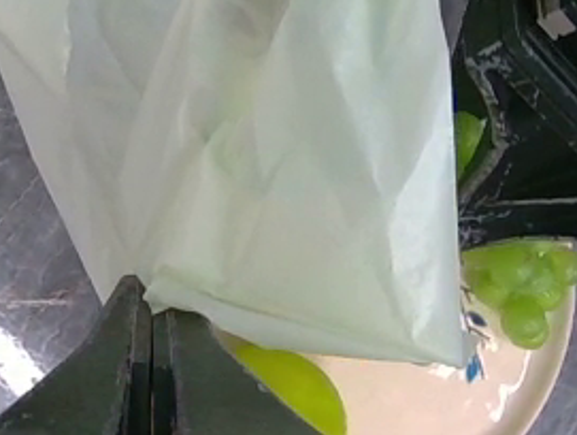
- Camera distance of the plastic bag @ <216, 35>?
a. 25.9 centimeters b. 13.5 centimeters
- b
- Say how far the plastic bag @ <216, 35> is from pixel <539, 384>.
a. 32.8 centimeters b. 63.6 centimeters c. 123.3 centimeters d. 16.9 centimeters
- a
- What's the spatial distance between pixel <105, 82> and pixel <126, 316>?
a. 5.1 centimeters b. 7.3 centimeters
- a
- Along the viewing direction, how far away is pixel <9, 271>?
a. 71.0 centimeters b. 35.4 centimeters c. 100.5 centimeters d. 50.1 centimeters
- b
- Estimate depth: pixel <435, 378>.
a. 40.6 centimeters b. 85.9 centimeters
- a
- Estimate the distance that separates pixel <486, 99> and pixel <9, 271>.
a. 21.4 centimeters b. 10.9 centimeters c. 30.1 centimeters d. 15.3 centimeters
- a
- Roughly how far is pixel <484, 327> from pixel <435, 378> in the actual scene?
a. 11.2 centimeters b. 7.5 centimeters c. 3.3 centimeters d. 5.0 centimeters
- c
